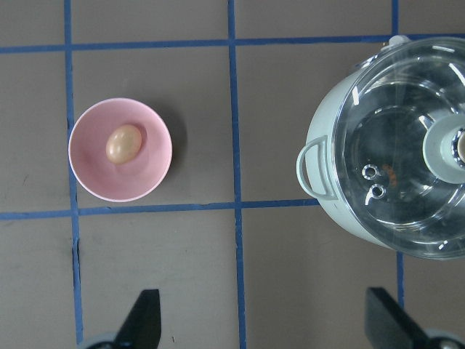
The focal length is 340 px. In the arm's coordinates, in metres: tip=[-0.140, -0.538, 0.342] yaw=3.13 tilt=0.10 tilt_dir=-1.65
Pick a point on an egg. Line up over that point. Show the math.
Egg: at (125, 141)
Where the gripper would land: (241, 212)
Error right in the image ≈ -0.169 m
Error up in the image ≈ 0.107 m
Image right, in the arm's axes = (cos(yaw), sin(yaw)) = (cos(3.13), sin(3.13)) = (-1.000, 0.012)
Image up, in the arm's axes = (-sin(yaw), cos(yaw)) = (-0.012, -1.000)
Move = error right · image right + error up · image up = -0.169 · (-1.000, 0.012) + 0.107 · (-0.012, -1.000) = (0.168, -0.109) m
Target = tip + move = (-0.140, -0.538) + (0.168, -0.109) = (0.028, -0.647) m
Distance to move = √(0.168² + (-0.109)²) = 0.200 m
Lined up before moving (within 0.02 m)? 0.200 ≥ 0.02, so no
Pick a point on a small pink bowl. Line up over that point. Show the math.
Small pink bowl: at (126, 182)
Where the gripper would land: (241, 212)
Error right in the image ≈ -0.170 m
Error up in the image ≈ 0.048 m
Image right, in the arm's axes = (cos(yaw), sin(yaw)) = (cos(3.13), sin(3.13)) = (-1.000, 0.012)
Image up, in the arm's axes = (-sin(yaw), cos(yaw)) = (-0.012, -1.000)
Move = error right · image right + error up · image up = -0.170 · (-1.000, 0.012) + 0.048 · (-0.012, -1.000) = (0.169, -0.050) m
Target = tip + move = (-0.140, -0.538) + (0.169, -0.050) = (0.029, -0.588) m
Distance to move = √(0.169² + (-0.050)²) = 0.176 m
Lined up before moving (within 0.02 m)? 0.176 ≥ 0.02, so no
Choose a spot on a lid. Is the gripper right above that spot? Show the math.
Lid: at (399, 142)
Where the gripper would land: (241, 212)
Error right in the image ≈ 0.183 m
Error up in the image ≈ 0.093 m
Image right, in the arm's axes = (cos(yaw), sin(yaw)) = (cos(3.13), sin(3.13)) = (-1.000, 0.012)
Image up, in the arm's axes = (-sin(yaw), cos(yaw)) = (-0.012, -1.000)
Move = error right · image right + error up · image up = 0.183 · (-1.000, 0.012) + 0.093 · (-0.012, -1.000) = (-0.184, -0.091) m
Target = tip + move = (-0.140, -0.538) + (-0.184, -0.091) = (-0.324, -0.629) m
Distance to move = √((-0.184)² + (-0.091)²) = 0.205 m
Lined up (within 0.02 m)? 0.205 ≥ 0.02, so no
